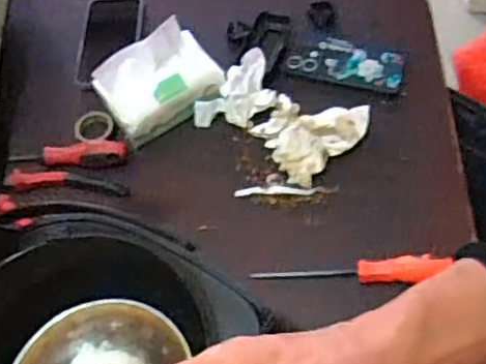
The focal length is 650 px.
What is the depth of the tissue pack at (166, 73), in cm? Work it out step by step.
Opposite edges: (109, 113), (204, 50)
Physical size parallel to the image plane ≈ 14.3 cm
Apparent size = √((204 − 109)² + (113 − 50)²) = 114 px
Distance = focal length × physical size ÷ apparent size = 650 × 14.3 ÷ 114 = 81.5 cm
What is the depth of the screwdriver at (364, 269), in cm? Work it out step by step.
Opposite edges: (252, 273), (439, 272)
Physical size parallel to the image plane ≈ 20.7 cm
Apparent size = √((439 − 252)² + (273 − 272)²) = 187 px
Distance = focal length × physical size ÷ apparent size = 650 × 20.7 ÷ 187 = 72.0 cm
